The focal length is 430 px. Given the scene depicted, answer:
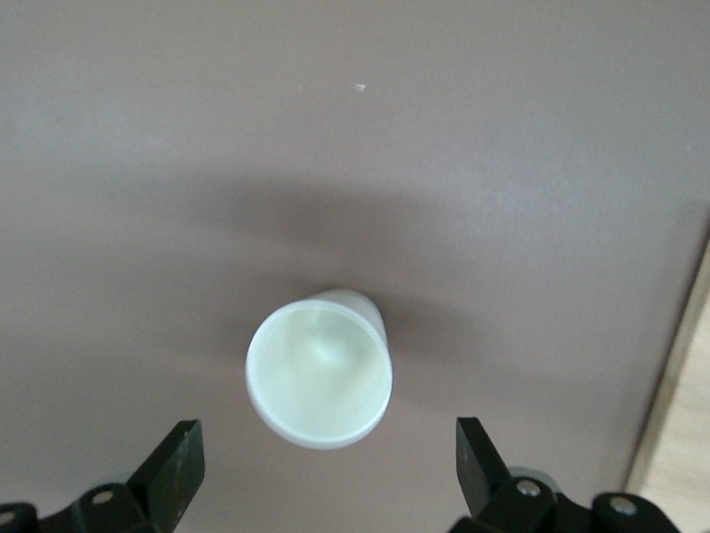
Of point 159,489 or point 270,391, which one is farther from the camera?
point 270,391

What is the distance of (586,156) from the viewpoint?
0.257 m

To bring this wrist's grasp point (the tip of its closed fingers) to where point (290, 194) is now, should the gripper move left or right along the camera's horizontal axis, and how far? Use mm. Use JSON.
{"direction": "left", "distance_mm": 34}

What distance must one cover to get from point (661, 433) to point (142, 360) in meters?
0.352

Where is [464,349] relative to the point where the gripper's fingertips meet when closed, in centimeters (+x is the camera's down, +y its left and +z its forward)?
(-0.6, -8.1, 11.9)

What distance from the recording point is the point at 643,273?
0.262 m

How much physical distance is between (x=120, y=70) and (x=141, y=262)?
131 millimetres

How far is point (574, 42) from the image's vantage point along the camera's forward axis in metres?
0.249

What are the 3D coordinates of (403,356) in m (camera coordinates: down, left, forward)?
(0.060, -0.031, 0.289)

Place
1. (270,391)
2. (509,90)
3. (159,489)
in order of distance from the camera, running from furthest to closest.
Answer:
1. (509,90)
2. (270,391)
3. (159,489)

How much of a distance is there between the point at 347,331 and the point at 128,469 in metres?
0.210

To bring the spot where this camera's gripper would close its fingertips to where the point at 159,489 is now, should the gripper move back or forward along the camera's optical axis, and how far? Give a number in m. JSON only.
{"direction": "back", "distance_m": 0.047}

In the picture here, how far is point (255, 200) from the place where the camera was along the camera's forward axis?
287 mm

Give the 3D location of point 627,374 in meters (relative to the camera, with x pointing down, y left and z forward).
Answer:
(0.068, -0.172, 0.272)

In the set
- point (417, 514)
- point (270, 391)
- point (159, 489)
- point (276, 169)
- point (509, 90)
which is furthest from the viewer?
point (417, 514)

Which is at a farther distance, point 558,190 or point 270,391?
point 558,190

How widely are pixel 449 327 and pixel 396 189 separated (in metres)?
0.096

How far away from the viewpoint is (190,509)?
32.8 cm

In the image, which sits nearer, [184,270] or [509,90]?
[509,90]

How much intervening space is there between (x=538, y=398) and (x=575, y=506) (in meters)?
0.192

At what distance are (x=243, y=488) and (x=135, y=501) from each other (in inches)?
9.47

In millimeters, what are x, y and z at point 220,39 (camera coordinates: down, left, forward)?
(-148, 89, 275)

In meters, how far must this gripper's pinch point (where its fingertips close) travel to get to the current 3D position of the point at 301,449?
0.164

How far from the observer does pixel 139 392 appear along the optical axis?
12.57 inches

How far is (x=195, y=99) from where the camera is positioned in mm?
283

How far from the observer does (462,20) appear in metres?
0.255

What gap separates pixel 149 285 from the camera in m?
0.306
